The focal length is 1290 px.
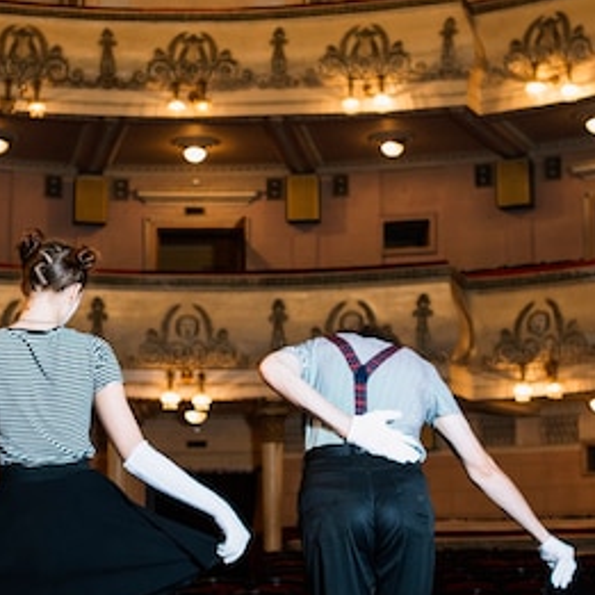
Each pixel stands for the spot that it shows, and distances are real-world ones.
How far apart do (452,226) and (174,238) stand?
16.1ft

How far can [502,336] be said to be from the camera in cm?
1959

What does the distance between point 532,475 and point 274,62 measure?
7829mm

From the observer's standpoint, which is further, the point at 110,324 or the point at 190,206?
the point at 190,206

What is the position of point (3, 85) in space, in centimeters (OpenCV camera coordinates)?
(-465, -335, 2033)

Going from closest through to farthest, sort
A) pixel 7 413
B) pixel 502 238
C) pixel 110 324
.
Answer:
pixel 7 413, pixel 110 324, pixel 502 238

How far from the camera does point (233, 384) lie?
19.3 meters

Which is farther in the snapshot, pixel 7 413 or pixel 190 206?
pixel 190 206

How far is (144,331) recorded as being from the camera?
19.4 metres

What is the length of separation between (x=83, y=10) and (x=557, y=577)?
18635 mm

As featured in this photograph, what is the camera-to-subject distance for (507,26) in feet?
69.7

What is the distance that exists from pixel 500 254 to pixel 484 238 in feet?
1.30

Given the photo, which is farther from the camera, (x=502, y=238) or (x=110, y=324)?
(x=502, y=238)

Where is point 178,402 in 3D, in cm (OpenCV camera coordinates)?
(-176, 156, 1900)

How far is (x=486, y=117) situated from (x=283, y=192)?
4008 mm

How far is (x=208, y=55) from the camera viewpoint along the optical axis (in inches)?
827

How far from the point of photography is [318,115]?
20819 millimetres

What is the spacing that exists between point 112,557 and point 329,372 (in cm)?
81

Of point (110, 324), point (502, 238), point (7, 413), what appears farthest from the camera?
point (502, 238)

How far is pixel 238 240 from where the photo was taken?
23126mm

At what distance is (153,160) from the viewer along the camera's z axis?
899 inches

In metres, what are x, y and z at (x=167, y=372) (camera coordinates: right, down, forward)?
(-1.95, 1.13, 19.22)

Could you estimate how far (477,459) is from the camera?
11.6ft
